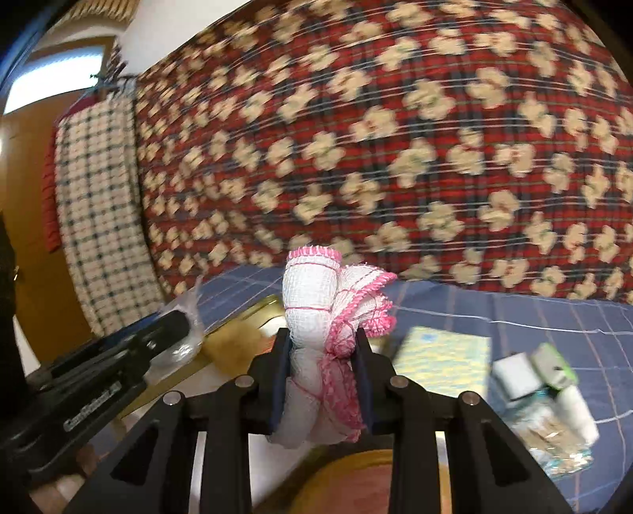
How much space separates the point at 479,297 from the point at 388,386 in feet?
1.29

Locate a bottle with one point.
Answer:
[576,413]

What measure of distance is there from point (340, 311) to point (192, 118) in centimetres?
69.6

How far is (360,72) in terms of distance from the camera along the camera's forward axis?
30.9 cm

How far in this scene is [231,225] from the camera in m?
0.62

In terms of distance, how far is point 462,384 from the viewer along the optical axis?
0.526 ft

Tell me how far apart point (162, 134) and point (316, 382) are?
34.13 inches

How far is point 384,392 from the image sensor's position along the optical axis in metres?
0.07

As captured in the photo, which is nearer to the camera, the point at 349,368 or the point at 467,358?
the point at 349,368

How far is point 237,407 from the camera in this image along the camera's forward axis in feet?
0.21

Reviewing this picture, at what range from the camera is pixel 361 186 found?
401mm

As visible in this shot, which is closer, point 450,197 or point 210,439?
point 210,439

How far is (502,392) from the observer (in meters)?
0.17

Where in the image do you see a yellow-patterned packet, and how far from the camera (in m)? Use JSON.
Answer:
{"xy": [443, 360], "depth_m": 0.191}

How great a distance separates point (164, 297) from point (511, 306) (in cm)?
112.4

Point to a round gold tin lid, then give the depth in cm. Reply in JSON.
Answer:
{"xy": [364, 475], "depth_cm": 11.1}

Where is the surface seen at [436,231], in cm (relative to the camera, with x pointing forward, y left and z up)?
(38.1, -20.2, 7.1)

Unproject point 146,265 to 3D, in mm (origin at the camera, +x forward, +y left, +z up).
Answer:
(800, 693, 28)

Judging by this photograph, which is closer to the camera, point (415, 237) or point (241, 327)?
point (241, 327)

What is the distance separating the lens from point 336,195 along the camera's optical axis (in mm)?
430
